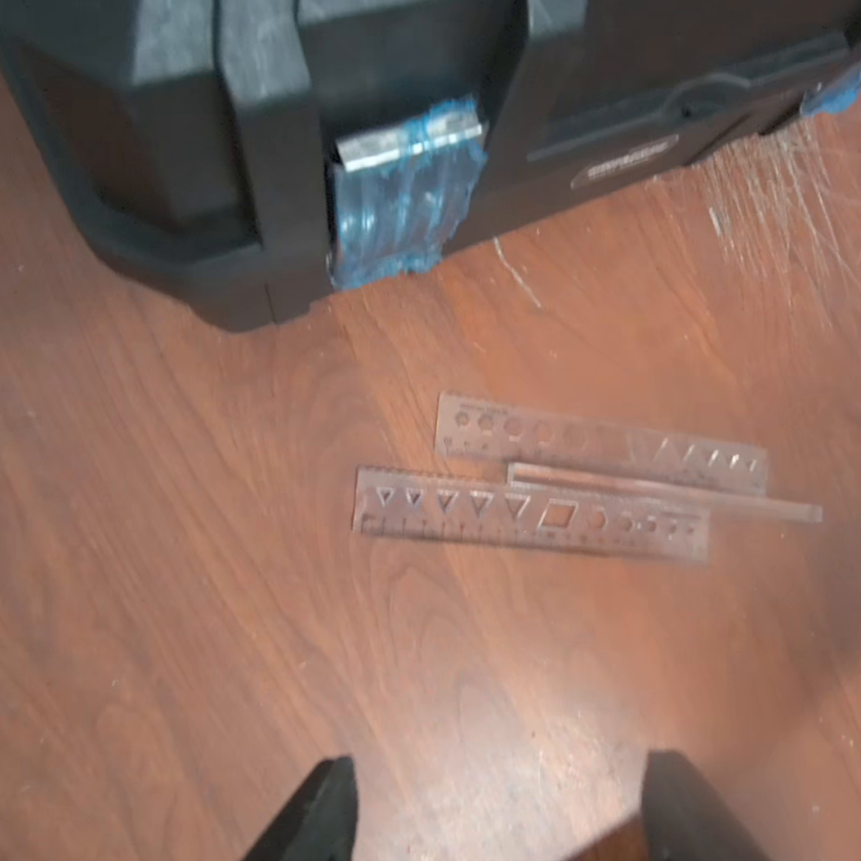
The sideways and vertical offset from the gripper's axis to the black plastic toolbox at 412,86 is 2.5 centimeters left and 10.4 centimeters up.
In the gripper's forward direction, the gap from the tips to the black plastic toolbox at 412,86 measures 10.8 centimeters.
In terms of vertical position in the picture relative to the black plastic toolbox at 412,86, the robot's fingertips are further down.
